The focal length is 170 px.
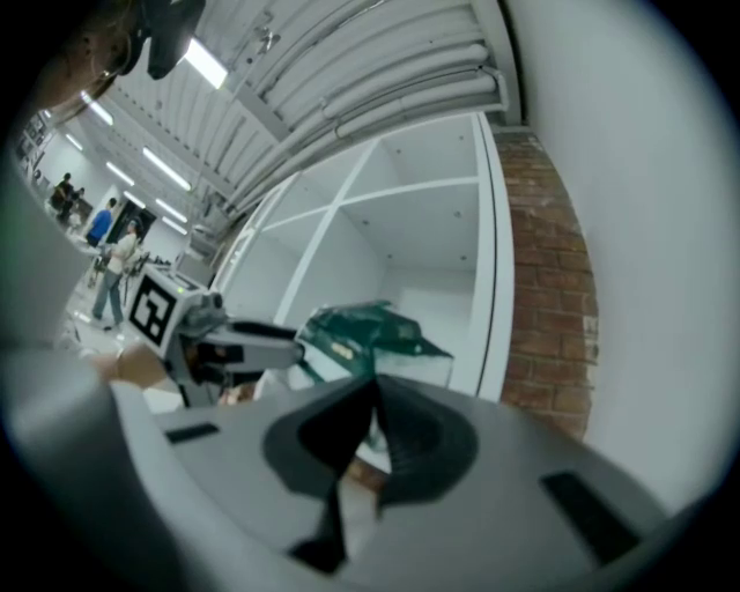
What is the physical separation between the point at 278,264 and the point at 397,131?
0.604 meters

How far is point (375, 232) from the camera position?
1.232ft

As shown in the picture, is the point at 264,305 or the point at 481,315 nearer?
the point at 481,315

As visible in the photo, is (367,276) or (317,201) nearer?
(367,276)

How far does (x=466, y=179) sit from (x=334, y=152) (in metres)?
1.370

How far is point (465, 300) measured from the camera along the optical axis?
37.0cm

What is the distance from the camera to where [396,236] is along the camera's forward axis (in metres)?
0.363

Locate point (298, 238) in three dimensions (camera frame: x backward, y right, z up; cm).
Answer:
(-52.4, -23.8, 17.1)

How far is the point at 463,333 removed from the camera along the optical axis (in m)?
0.345

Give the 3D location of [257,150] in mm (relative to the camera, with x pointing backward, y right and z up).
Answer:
(-1549, -1414, 1728)

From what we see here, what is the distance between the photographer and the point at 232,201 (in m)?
2.019

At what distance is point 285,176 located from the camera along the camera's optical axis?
143.9 centimetres

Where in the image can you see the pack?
(364, 330)

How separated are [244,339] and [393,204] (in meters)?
0.294

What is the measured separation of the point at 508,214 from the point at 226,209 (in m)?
3.785

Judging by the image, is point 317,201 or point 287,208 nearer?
point 287,208

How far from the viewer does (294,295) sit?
10.63 inches

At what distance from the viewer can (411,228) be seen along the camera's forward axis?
1.064 ft
